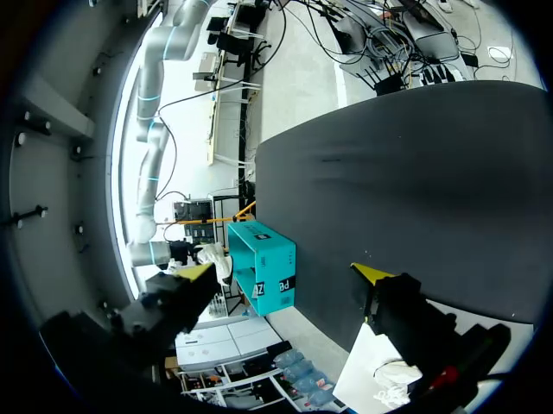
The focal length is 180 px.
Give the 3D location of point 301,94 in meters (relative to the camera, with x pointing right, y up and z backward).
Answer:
(0.236, 1.199, -1.748)

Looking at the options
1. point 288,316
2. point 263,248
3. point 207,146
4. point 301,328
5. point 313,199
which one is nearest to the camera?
point 313,199

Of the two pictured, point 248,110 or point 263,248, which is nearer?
point 263,248

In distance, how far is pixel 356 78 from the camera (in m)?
1.101

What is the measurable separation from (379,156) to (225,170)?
10.484ft

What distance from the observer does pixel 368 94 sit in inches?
41.24

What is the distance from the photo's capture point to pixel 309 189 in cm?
55.3

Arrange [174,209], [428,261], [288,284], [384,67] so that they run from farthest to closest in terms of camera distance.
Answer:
[174,209]
[384,67]
[288,284]
[428,261]

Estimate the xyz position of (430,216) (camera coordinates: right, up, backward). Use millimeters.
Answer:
(264, -23, -240)

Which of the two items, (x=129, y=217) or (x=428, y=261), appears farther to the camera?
(x=129, y=217)

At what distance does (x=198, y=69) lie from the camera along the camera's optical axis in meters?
2.531

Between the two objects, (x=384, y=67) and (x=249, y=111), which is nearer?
(x=384, y=67)

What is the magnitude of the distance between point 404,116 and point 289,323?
285.4cm

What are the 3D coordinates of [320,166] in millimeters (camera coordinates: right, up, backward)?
(112, 102, -502)

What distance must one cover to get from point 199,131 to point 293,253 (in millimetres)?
3088

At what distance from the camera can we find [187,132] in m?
2.780

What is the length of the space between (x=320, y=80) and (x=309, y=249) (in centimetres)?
164.4

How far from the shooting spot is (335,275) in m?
0.465

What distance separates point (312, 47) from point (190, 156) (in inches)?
101.44

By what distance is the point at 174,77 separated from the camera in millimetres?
2451

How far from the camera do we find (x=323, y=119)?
468mm

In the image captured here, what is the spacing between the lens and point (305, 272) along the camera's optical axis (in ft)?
1.952

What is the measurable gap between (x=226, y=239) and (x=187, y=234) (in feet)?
2.718
